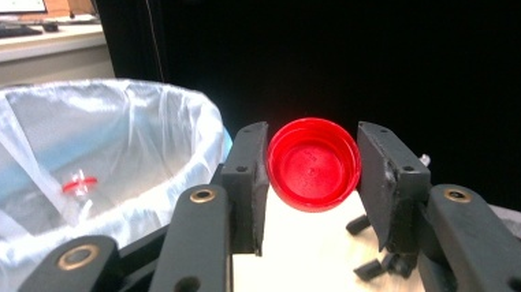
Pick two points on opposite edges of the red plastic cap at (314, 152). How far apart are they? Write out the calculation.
Real span ~ 3.3 cm
Endpoints: (314, 118), (314, 212)
Span in pixels = 212 - 118 = 94 px
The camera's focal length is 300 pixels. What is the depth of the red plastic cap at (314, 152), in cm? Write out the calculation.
Depth = focal length * real span / span in pixels = 300 * 3.3 / 94 = 10.5 cm
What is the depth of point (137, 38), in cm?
146.7
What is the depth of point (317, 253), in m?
0.454
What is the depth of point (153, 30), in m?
1.503
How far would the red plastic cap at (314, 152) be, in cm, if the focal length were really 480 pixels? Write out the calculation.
Depth = focal length * real span / span in pixels = 480 * 3.3 / 94 = 16.9 cm
